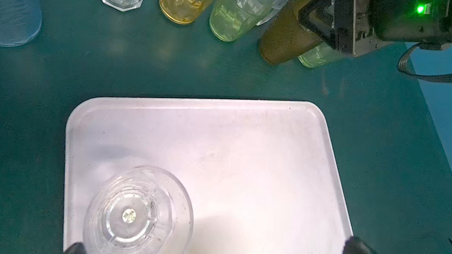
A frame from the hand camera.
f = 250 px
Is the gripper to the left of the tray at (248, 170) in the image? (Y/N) Y
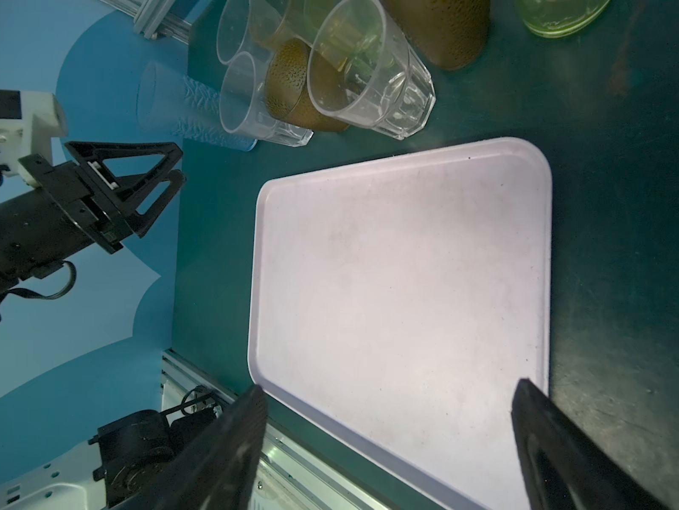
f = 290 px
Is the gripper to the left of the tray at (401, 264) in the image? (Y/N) Y
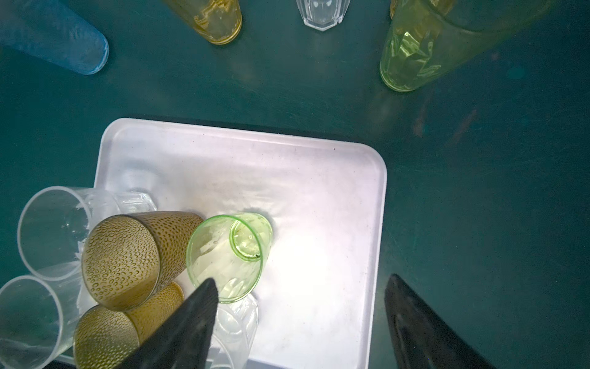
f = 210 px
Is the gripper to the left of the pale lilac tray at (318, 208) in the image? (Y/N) Y
